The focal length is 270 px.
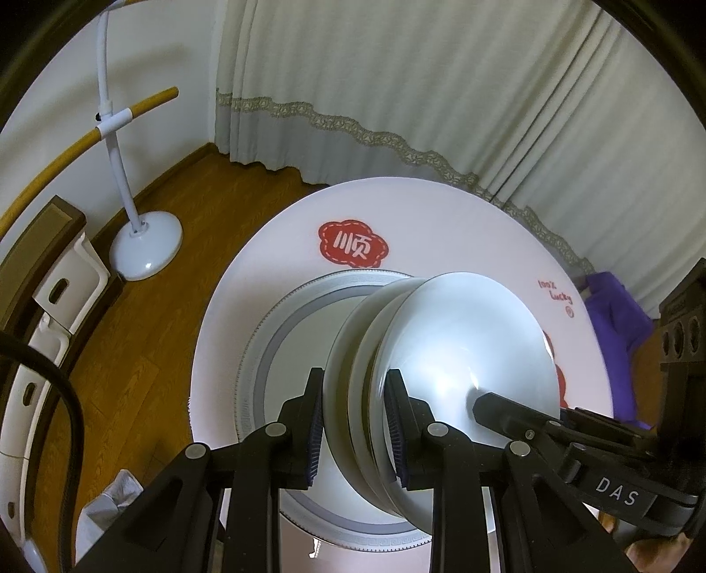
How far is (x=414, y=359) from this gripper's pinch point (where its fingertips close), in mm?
51

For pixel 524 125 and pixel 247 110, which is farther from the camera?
pixel 247 110

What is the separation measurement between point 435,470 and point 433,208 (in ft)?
1.255

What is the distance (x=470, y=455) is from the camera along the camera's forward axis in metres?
0.069

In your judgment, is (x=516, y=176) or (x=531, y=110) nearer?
(x=531, y=110)

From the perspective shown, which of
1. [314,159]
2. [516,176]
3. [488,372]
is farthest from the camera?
[314,159]

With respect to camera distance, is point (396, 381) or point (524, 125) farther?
point (524, 125)

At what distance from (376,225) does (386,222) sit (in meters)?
0.018

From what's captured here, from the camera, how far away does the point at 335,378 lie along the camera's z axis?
124 mm

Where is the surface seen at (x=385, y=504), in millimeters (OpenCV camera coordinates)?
(14, 84, 100)

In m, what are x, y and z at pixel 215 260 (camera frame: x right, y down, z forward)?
(-0.599, -0.214, 1.115)

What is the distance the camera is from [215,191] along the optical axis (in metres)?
1.299

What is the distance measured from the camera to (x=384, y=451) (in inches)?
4.05

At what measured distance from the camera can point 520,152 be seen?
85.8cm

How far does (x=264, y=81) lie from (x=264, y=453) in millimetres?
1476

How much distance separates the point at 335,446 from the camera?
0.114 meters

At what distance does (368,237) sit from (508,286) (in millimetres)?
207

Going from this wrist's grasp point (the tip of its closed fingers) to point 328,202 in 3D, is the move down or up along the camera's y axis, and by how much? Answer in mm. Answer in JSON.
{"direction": "up", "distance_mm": 163}

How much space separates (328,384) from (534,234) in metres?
1.444

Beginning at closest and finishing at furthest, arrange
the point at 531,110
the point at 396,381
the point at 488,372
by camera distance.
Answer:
the point at 396,381, the point at 488,372, the point at 531,110

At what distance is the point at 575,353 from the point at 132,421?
4.097 feet

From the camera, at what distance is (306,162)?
1.320 m

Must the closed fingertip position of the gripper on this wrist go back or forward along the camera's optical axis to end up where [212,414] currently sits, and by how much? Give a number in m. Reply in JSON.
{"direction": "forward", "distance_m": 0.050}

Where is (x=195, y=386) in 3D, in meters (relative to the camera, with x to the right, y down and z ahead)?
(-0.119, 0.058, 0.185)

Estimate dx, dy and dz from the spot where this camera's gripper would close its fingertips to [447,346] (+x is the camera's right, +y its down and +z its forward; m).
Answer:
(0.059, -0.011, 0.041)

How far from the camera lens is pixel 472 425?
170 millimetres

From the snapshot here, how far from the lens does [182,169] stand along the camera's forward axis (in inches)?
50.62
